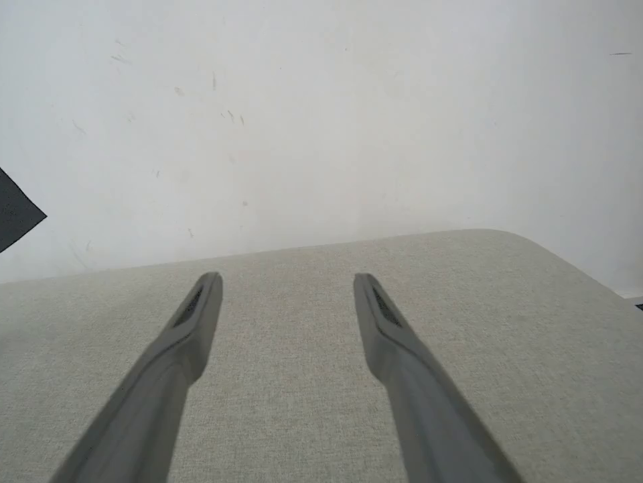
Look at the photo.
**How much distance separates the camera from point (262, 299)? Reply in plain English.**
374 mm or so.

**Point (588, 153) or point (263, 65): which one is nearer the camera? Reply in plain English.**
Point (263, 65) is closer to the camera.

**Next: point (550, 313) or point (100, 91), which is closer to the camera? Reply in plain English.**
The closer one is point (550, 313).

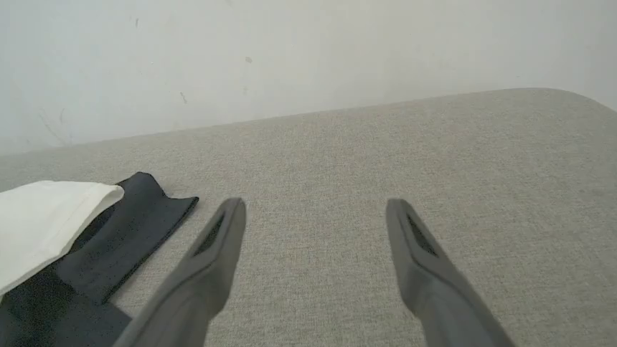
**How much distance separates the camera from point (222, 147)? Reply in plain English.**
381 mm or so.

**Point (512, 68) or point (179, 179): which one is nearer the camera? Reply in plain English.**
Point (179, 179) is closer to the camera.

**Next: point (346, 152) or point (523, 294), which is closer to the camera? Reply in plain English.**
The closer one is point (523, 294).

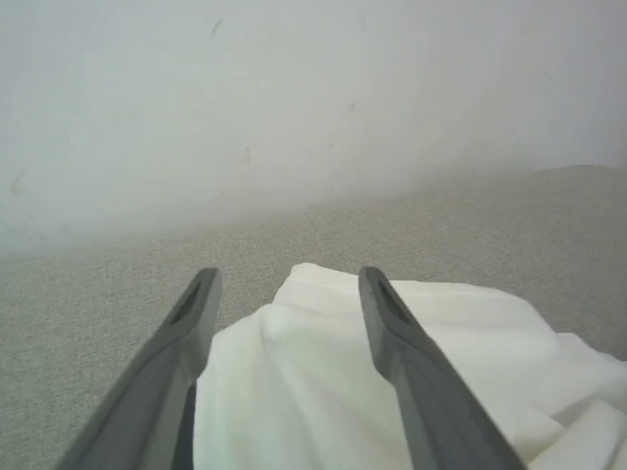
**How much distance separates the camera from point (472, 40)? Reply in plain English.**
352 mm or so.

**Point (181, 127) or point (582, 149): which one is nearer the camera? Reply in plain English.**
Point (181, 127) is closer to the camera.

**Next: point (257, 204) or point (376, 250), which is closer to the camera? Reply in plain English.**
The closer one is point (376, 250).

